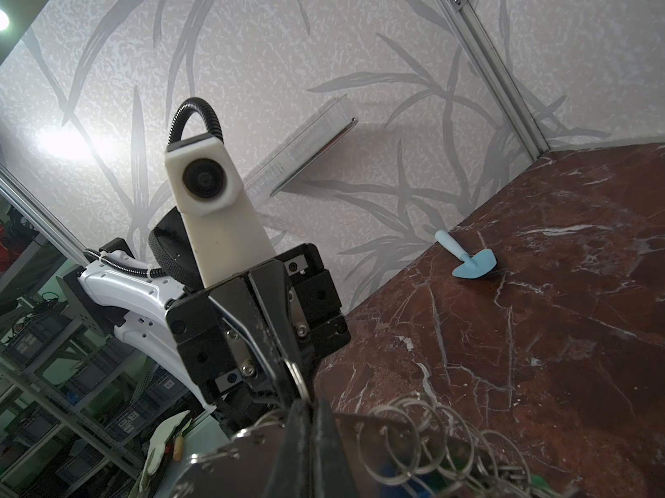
**Is the gap between the camera and the spot at pixel column 570, row 247 smaller than 0.7 meters? Answer yes or no.**
Yes.

**Is the gap between the camera and the grey leaf-patterned wallpaper near column 65, row 144 smaller than 1 meter? Answer yes or no.**
Yes.

**Is the gap between the camera and the spot at pixel column 156, row 452 smaller than 1.2 meters? Answer yes or no.**
Yes.

**Is the gap between the camera and the spot at pixel column 60, row 124 smaller than 0.3 meters? Answer yes or no.**
No.

**Is the gap between the camera and the spot at pixel column 241, row 54 smaller than 1.5 meters? Answer yes or no.**
Yes.

**Is the gap between the camera and the spot at pixel column 160, row 145 smaller than 0.32 meters? Answer yes or no.**
No.

**Looking at this photo, what's the depth of the spot at pixel column 496, row 128? (Unit: metres)**
0.721 meters.

**What's the distance to the spot at pixel column 144, row 149 from the camera position? (Unit: metres)**
That's 0.646 meters.

